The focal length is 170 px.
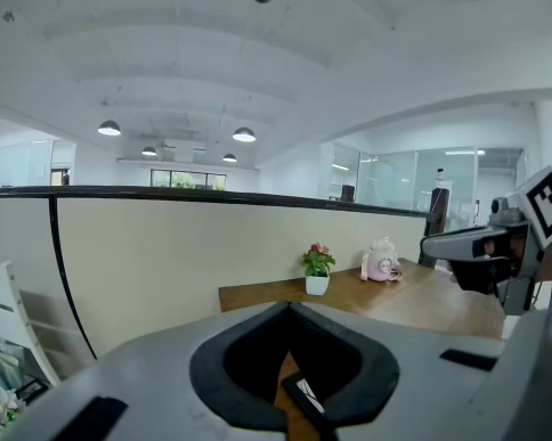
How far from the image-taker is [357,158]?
3.956 meters

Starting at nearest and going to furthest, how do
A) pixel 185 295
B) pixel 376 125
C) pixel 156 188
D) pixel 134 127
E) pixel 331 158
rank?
pixel 156 188
pixel 185 295
pixel 376 125
pixel 331 158
pixel 134 127

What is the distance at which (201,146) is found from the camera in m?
5.107

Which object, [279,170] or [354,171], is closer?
[354,171]

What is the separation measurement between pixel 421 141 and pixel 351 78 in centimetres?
201.2

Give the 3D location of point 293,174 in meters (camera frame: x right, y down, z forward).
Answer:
(0.428, -1.119, 4.094)

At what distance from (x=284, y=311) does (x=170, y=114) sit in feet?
18.382

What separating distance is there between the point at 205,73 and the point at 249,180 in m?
3.186

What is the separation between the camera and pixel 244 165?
5439mm

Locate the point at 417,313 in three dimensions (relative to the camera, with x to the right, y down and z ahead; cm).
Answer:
(41.3, 27.7, 37.5)

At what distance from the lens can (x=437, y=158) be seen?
2.527 metres

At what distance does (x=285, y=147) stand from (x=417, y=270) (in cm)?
400.4

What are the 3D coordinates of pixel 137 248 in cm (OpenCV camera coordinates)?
(-37.1, 7.6, 39.0)

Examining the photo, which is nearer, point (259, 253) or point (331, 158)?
point (259, 253)

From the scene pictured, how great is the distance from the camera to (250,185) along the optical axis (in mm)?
5289

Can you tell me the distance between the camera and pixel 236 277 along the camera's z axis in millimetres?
508

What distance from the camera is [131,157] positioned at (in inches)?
171.60

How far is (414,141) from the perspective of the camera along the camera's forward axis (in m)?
2.853

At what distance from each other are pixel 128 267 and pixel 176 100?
486.9 cm

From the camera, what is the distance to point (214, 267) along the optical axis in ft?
1.568

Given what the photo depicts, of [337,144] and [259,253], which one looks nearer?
[259,253]

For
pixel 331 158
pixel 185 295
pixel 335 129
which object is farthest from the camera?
pixel 331 158

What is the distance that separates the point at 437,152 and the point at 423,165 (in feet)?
1.337
